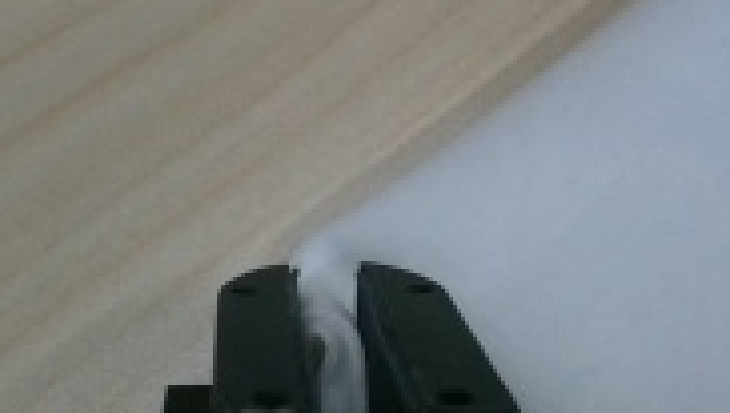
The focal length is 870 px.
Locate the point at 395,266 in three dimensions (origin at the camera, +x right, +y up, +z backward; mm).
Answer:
(3, -7, -102)

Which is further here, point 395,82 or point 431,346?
point 395,82

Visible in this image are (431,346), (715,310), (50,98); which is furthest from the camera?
(50,98)

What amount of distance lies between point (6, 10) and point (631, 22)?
102mm

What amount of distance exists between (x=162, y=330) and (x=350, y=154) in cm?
4.0

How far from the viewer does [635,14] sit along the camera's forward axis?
15.1 cm

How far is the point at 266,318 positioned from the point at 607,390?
0.039 metres

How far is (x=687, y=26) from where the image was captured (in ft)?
0.487

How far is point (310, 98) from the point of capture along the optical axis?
139 millimetres

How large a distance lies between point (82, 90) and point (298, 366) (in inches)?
2.83

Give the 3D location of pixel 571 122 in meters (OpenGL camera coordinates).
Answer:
(0.028, 0.012, -0.128)

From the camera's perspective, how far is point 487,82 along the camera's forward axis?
0.147 metres

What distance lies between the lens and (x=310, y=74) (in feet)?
0.465

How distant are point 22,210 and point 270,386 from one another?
0.061 meters

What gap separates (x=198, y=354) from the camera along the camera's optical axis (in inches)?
4.50

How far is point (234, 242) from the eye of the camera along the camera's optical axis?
4.87 inches

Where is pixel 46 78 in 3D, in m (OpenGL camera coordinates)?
(-0.050, 0.020, -0.133)

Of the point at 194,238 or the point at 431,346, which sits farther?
the point at 194,238

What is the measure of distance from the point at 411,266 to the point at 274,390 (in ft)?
0.104

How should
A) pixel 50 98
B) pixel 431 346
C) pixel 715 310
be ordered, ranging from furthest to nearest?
pixel 50 98 → pixel 715 310 → pixel 431 346

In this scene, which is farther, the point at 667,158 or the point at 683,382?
the point at 667,158

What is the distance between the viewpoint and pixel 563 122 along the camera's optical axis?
0.127 meters

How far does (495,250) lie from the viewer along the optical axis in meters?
0.108
